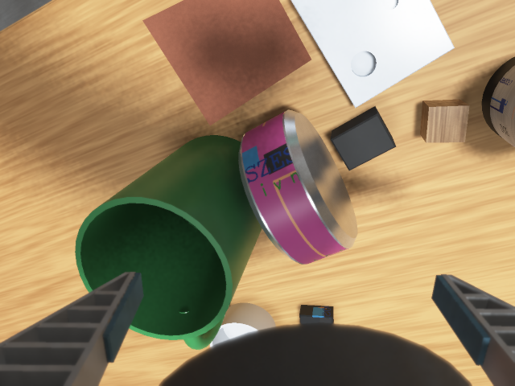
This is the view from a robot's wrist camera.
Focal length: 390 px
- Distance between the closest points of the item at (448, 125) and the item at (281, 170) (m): 0.054
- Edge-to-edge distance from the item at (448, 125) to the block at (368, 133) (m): 0.016
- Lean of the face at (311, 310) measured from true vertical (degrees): 0
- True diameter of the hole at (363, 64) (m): 0.014
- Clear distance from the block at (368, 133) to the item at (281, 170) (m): 0.007
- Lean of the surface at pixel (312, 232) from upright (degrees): 75
